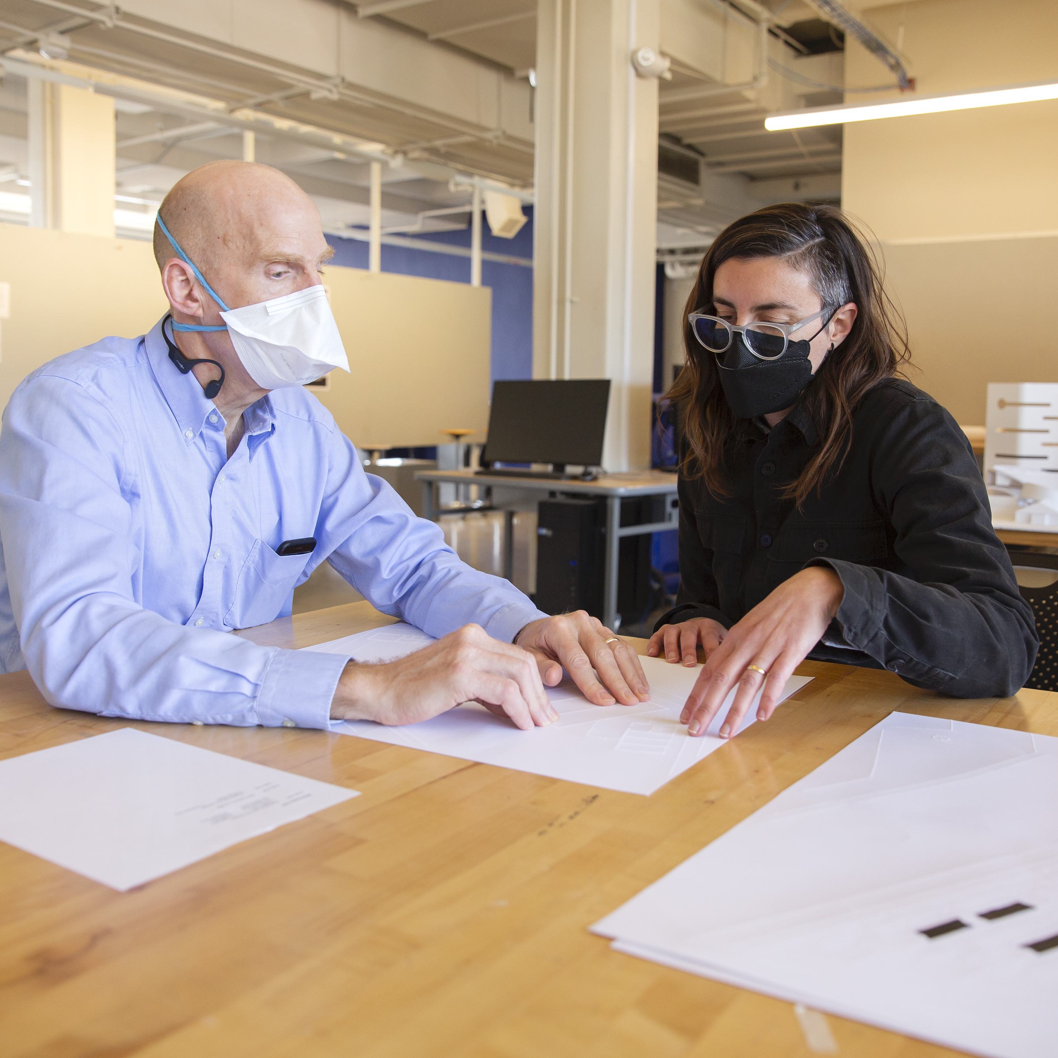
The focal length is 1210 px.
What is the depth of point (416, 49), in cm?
594.2
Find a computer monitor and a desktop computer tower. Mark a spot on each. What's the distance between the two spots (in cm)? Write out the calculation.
Computer monitor: at (548, 421), depth: about 422.0 cm
Desktop computer tower: at (588, 557), depth: about 403.7 cm
Difference across the image: about 48.5 cm
Depth difference = 422.0 - 403.7 = 18.3 cm
Total distance = sqrt(difference across the image^2 + depth difference^2) = sqrt(48.5^2 + 18.3^2) = 51.8 cm
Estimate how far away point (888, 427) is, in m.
1.50
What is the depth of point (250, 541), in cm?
156.5
